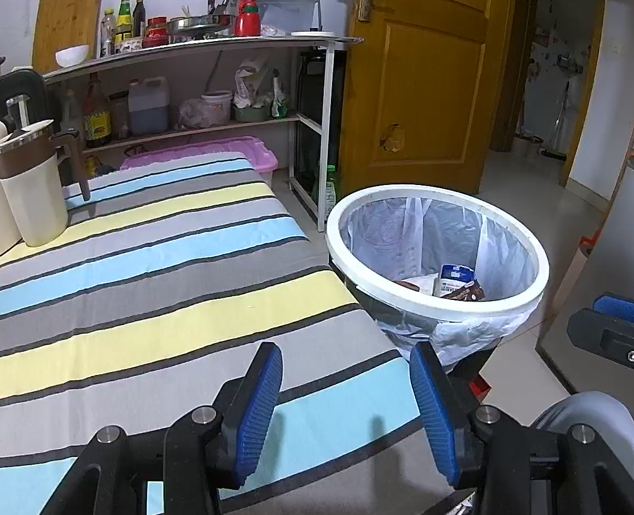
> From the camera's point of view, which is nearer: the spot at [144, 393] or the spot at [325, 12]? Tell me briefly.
Closer: the spot at [144, 393]
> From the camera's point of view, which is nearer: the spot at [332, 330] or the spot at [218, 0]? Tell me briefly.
Closer: the spot at [332, 330]
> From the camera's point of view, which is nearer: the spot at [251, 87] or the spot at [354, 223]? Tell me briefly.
Closer: the spot at [354, 223]
